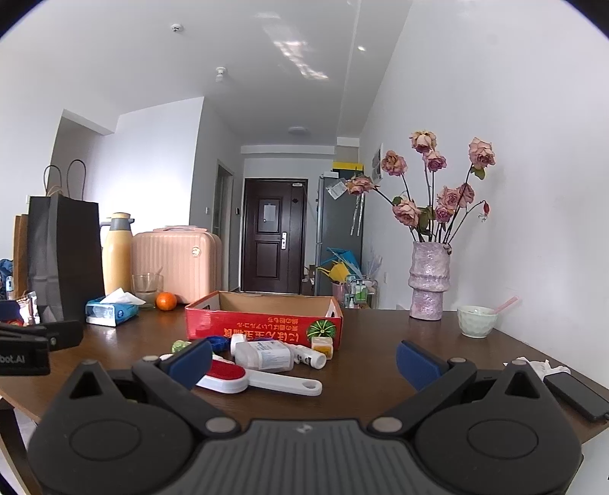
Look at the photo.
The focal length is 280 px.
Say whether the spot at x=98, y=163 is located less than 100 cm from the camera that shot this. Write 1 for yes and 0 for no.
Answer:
0
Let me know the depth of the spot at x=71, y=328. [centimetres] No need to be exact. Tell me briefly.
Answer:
Approximately 15 cm.
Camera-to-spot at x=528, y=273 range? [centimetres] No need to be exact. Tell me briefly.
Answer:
58 cm, roughly.
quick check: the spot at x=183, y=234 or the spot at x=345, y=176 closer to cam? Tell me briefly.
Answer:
The spot at x=183, y=234, it seems.
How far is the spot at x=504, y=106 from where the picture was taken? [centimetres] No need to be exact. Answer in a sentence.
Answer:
The depth is 60 cm.
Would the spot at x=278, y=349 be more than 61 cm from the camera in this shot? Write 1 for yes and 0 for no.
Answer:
0
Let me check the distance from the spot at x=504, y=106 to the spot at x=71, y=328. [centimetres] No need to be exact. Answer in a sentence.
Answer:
I get 106 cm.
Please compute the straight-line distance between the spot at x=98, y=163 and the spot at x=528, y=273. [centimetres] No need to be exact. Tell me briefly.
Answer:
roughly 444 cm
